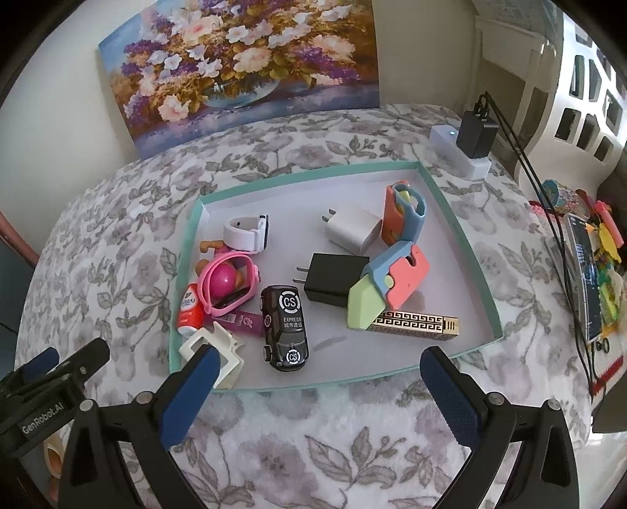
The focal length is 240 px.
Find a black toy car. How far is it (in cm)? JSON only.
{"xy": [286, 351], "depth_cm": 17.6}
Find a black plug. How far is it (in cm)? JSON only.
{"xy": [332, 274], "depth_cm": 20.3}
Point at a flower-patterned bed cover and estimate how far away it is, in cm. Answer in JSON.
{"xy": [373, 442], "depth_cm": 15.8}
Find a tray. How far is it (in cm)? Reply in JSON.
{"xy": [294, 202], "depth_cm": 28.4}
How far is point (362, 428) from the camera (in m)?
0.166
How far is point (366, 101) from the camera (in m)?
0.394
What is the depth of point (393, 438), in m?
0.158
